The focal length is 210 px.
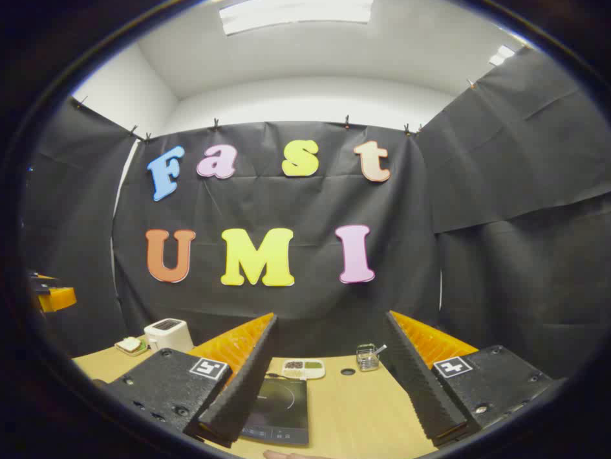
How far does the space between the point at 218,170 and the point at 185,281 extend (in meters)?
0.701

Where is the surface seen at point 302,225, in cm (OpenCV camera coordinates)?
(-1.3, -2.2, 102.6)

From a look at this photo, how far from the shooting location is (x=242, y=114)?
1.325 meters

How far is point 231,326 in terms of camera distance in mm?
872

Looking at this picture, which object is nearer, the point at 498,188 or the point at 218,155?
the point at 498,188

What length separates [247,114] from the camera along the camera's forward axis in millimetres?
1323

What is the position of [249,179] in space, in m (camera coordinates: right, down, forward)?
(-0.312, -0.311, 1.094)

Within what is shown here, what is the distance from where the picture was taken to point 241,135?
1.160 meters

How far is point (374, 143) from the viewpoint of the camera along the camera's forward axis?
115.8 centimetres

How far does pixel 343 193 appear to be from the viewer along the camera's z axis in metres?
1.054

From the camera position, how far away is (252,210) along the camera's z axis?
3.427 ft

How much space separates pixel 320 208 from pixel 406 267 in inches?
21.67

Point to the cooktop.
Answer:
(279, 412)

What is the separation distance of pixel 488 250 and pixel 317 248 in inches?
30.35

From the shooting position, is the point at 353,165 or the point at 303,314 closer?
the point at 303,314

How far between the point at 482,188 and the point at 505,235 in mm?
254

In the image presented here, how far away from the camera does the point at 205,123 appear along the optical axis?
131.7 cm
